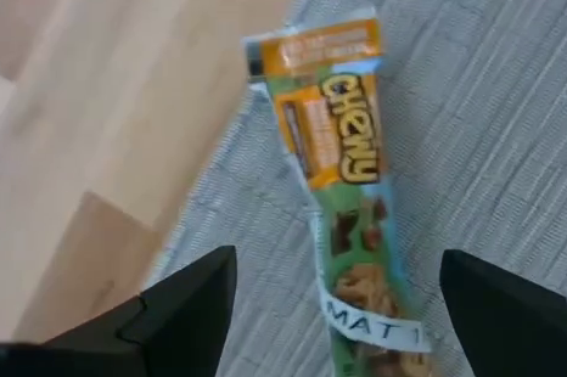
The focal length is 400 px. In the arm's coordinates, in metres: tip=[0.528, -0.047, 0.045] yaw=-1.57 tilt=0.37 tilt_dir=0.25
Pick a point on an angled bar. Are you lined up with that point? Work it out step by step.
Angled bar: at (344, 209)
Spot straight below the gripper: (347, 262)
Offset right in the image ≈ -0.001 m
Offset up in the image ≈ 0.017 m
Image right, in the arm's axes = (cos(yaw), sin(yaw)) = (cos(-1.57), sin(-1.57)) = (0.001, -1.000)
Image up, in the arm's axes = (-sin(yaw), cos(yaw)) = (1.000, 0.001)
Move = offset right × image right + offset up × image up = -0.001 × (0.001, -1.000) + 0.017 × (1.000, 0.001) = (0.017, 0.001) m
Goal = tip + move = (0.528, -0.047) + (0.017, 0.001) = (0.545, -0.046) m
Length of the move = √(0.017² + 0.001²) = 0.017 m
Lined up (within 0.02 m)? 0.017 < 0.02, so yes
